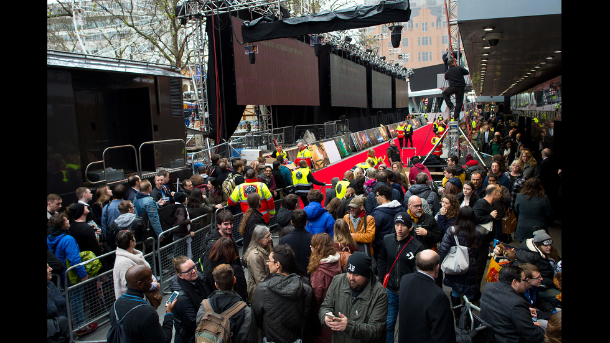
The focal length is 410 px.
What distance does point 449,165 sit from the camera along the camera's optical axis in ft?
31.0

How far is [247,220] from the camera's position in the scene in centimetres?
617

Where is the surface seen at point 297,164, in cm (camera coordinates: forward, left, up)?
(1457, 25, 26)

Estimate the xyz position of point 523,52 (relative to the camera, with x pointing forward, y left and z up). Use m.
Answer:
(9.32, -4.94, 2.69)

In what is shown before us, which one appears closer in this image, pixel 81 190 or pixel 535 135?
pixel 81 190

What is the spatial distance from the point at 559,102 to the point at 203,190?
1030 centimetres

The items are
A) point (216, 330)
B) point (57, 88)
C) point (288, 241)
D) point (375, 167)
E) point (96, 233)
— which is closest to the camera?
point (216, 330)

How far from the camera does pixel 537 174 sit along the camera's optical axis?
9062 millimetres

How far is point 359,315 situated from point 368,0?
35.2m

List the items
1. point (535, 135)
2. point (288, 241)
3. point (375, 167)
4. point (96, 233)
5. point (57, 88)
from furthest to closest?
point (535, 135) → point (375, 167) → point (57, 88) → point (96, 233) → point (288, 241)

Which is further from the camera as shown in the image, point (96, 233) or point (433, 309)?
point (96, 233)

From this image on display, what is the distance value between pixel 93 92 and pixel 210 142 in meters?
5.60

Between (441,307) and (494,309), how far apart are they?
0.79 metres

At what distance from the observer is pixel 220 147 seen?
15.6 metres

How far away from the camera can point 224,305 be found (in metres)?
3.33

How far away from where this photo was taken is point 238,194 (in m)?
7.64

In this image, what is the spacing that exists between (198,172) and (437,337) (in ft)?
24.1

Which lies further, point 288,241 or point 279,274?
point 288,241

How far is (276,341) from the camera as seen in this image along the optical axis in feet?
11.6

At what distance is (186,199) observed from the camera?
310 inches

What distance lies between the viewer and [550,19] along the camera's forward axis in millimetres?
5586

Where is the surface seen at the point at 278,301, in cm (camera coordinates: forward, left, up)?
(353, 23, -112)

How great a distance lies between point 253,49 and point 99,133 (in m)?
5.79
